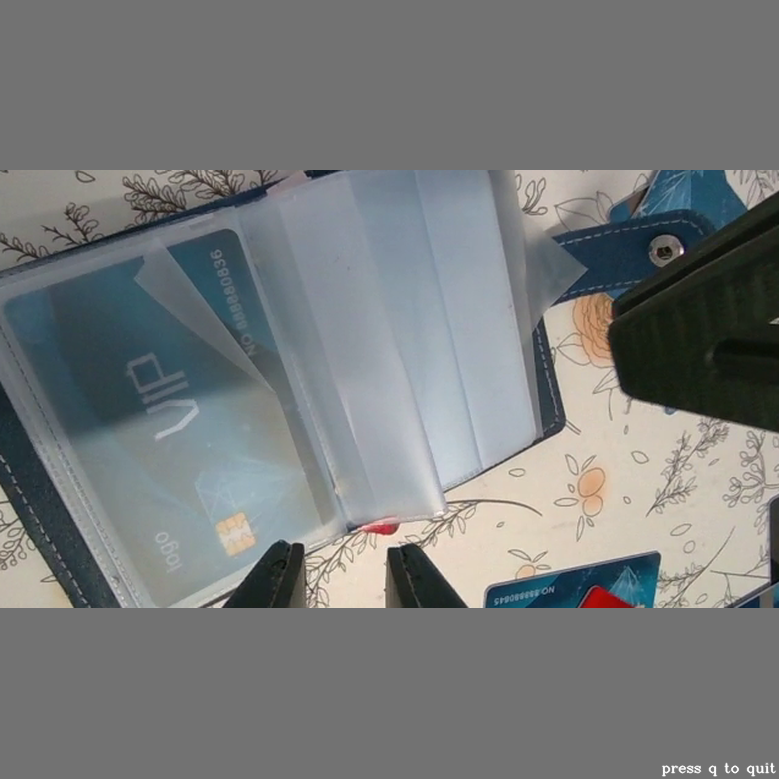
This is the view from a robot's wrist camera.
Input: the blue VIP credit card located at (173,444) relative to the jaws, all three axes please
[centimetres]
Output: Left: 4.3 cm, then up: 0.2 cm, then forward: 3.9 cm.
